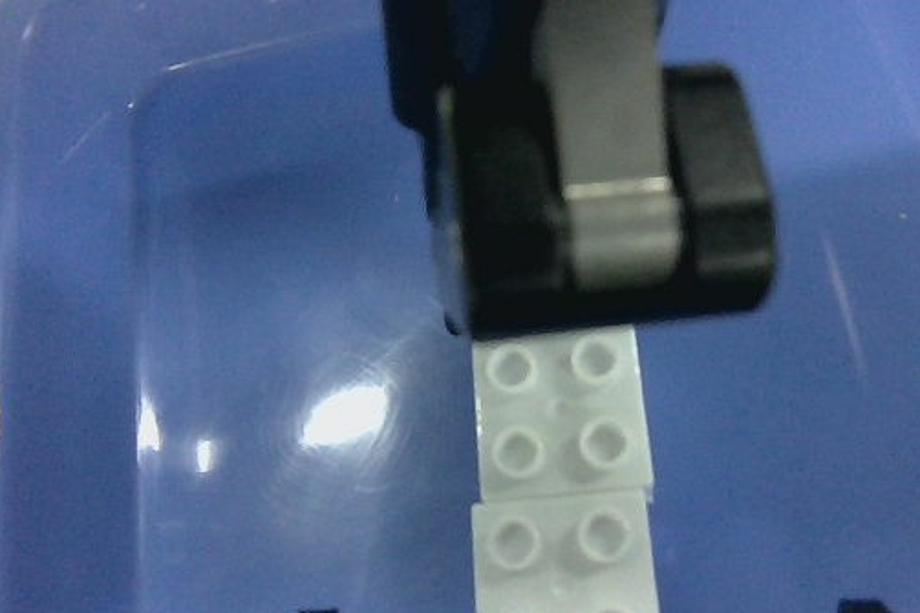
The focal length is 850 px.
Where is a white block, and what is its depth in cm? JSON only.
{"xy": [564, 577], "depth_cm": 14.6}
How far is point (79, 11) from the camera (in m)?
0.204
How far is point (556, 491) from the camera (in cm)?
15.3
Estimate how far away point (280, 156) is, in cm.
21.1
